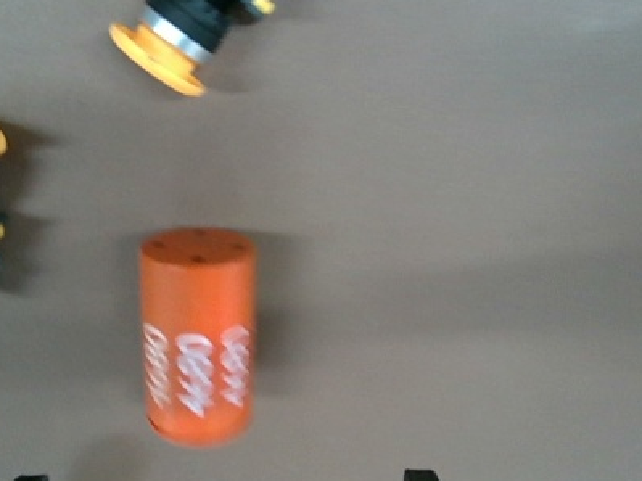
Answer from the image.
How much distance lies between the surface at 174,134 and the surface at 111,113, point to point?
3 cm.
Can you see whether the surface at 263,377 or the surface at 174,134 is farther from the camera?
The surface at 263,377.
What distance separates the surface at 214,436 from the camera?
25 cm.
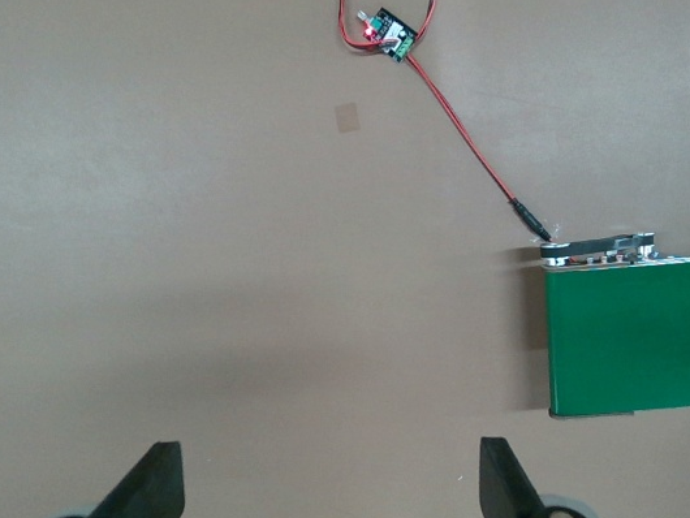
How much distance lies between the surface at 643,457 and the surface at 438,130, point to point?
45 cm.
What distance separates the surface at 302,3 from the camera?
54 cm.
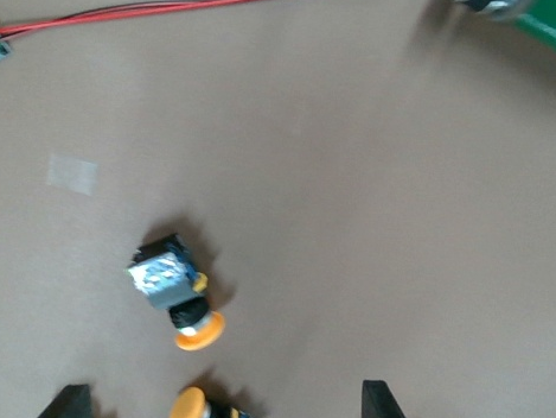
How much distance lies between the surface at 507,124 and the surface at 66,2, point to point?
28 cm.
What distance separates the surface at 110,244 from the camera?
32 cm.
